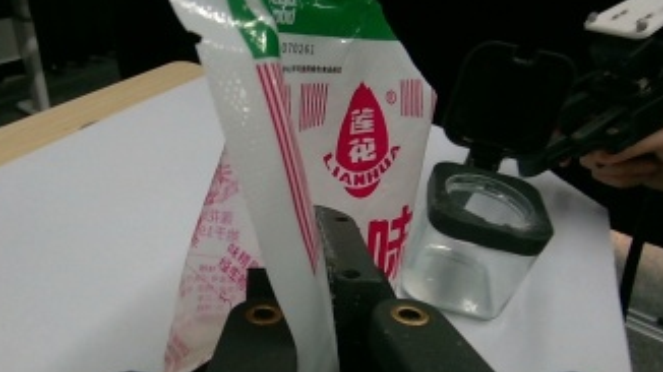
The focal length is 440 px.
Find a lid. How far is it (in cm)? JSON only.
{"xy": [485, 204], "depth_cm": 28.9}
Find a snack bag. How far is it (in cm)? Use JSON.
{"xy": [322, 94], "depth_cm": 12.1}
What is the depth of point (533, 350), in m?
0.293
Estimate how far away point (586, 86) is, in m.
0.376
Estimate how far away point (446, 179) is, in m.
0.297
